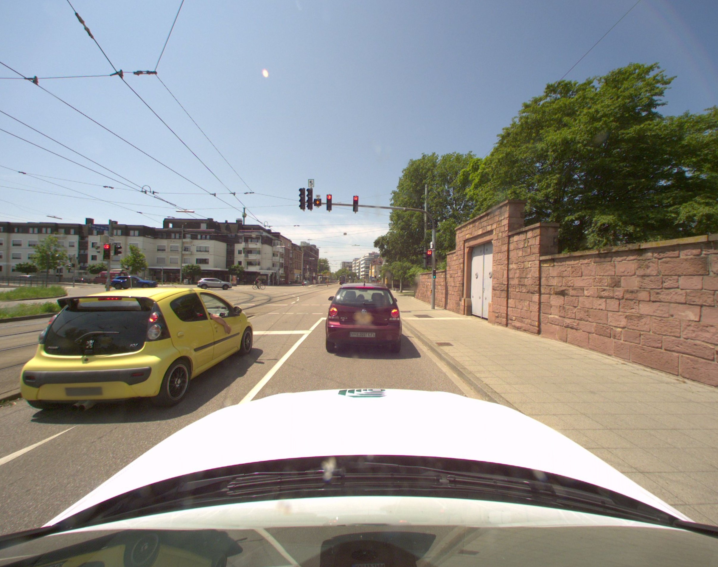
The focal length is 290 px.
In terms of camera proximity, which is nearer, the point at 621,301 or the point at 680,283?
the point at 680,283

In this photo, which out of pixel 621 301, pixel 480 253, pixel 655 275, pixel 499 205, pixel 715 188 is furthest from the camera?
pixel 715 188

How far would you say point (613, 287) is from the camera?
5.27 meters

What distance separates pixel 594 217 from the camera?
1178 centimetres

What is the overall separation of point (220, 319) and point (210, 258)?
68843mm

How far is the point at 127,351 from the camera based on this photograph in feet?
10.9

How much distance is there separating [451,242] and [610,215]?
10.3 m

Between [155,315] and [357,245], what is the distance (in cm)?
5603

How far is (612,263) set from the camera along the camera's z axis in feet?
17.2

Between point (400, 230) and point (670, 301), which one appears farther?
point (400, 230)

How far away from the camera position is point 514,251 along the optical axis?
8.48m

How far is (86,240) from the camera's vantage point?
203ft

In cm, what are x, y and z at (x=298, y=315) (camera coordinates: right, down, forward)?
(-259, 134, 1230)

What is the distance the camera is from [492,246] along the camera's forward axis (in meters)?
10.2

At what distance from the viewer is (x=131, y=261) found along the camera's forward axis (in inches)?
2075

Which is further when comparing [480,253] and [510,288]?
[480,253]

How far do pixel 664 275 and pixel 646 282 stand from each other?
272mm

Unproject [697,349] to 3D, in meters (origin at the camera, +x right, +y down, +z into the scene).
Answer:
(4.58, 0.88, 3.95)

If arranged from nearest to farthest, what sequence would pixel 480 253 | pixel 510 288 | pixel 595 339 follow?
pixel 595 339 < pixel 510 288 < pixel 480 253

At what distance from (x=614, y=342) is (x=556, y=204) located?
10806mm

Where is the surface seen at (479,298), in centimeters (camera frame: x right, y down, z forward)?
(479, 60, 1153)

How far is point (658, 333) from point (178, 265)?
75969 millimetres

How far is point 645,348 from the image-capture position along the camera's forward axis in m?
4.64
